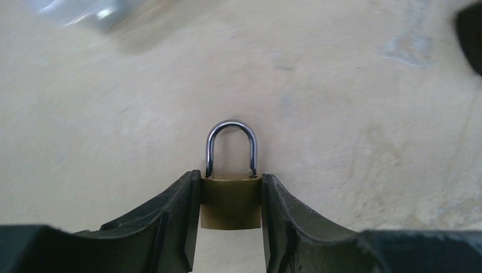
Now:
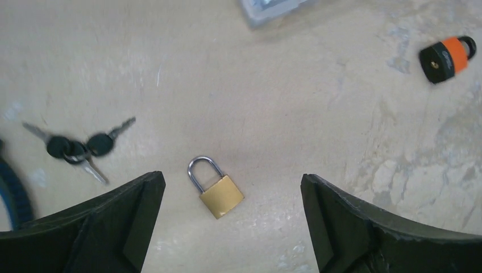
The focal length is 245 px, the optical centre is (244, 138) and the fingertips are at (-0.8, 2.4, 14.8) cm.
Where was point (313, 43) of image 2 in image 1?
[225, 36]
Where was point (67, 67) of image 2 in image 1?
out of view
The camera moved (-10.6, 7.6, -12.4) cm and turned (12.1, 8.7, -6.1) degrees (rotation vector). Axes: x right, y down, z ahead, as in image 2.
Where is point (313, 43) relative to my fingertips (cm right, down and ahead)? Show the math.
In image 1: (225, 36)
Lens distortion: small
Corrected for the turn = (225, 36) rotated by (-12.1, -8.7, 6.1) degrees = (197, 88)
Parallax in x = 197 - 313 = -116 px
Pixels from centre = 197 - 244 = -47 px
Depth = (focal length · move right - pixels from centre · move ahead) / parallax = (245 · (-10.6) - (-47) · (-12.4)) / (-116) = (-2597 - 582.8) / (-116) = -3179.8 / (-116) = 27.4 cm
Right of the camera = (x - centre x) · depth / focal length = (313 - 244) · 27.4 / 245 = 7.7 cm
Down from the camera = (y - centre y) · depth / focal length = (43 - 138) · 27.4 / 245 = -10.6 cm
Offset = (right, down, depth) - fingertips = (7.7, -10.6, 27.4) - (-0.8, 2.4, 14.8) = (8.5, -13.0, 12.6) cm
Would closing now pinch that exact spot? no
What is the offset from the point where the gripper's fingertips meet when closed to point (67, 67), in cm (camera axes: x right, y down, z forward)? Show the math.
In image 1: out of view, so can't triangulate
Estimated depth ≈ 24.1 cm
Right of the camera ≈ -17.7 cm
Down from the camera ≈ -7.1 cm
Offset = (right, down, depth) - fingertips = (-17.7, -7.1, 24.1) - (-0.8, 2.4, 14.8) = (-16.9, -9.5, 9.3) cm
Would closing now pinch that exact spot? no
